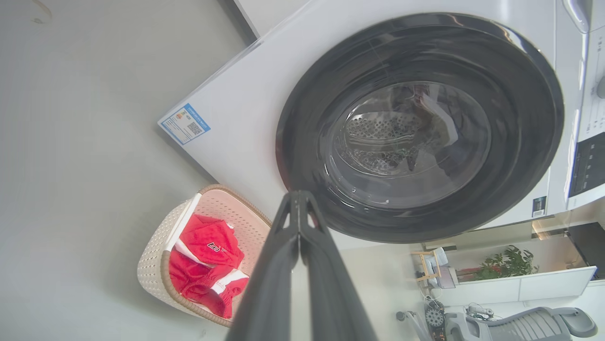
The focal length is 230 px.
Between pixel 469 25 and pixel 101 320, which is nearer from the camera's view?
pixel 469 25

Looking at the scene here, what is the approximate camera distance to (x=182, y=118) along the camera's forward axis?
1.629ft

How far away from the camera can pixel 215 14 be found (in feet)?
2.867

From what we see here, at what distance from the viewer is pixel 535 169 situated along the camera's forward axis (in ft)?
1.223

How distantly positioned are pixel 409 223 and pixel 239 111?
434 mm

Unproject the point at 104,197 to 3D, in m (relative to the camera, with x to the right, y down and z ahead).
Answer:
(-0.373, 0.027, 0.422)

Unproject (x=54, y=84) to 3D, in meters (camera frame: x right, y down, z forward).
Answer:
(-0.456, -0.181, 0.394)

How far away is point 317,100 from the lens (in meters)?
0.382

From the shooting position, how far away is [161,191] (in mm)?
521

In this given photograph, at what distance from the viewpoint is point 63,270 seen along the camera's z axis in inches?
13.61

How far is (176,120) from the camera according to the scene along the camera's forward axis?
1.654ft

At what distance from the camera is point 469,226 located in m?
0.474

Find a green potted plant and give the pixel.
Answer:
(503, 263)

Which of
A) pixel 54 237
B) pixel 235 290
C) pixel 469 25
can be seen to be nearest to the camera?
pixel 469 25

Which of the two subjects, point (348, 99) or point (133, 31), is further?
point (133, 31)

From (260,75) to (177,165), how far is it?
325mm

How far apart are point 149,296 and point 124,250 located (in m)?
0.100

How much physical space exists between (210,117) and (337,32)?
29.5cm
